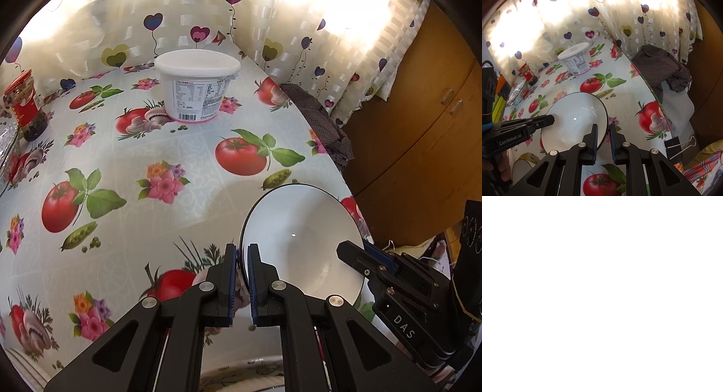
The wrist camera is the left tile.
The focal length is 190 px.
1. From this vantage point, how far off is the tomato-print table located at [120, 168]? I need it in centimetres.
18.6 centimetres.
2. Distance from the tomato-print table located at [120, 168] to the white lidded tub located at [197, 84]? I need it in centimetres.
13.5 centimetres.
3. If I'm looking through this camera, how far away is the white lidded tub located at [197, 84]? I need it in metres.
0.185 metres.
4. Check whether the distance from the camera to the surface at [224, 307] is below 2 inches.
No.
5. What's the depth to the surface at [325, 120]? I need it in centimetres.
53.1 centimetres.
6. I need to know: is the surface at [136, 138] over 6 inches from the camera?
Yes.
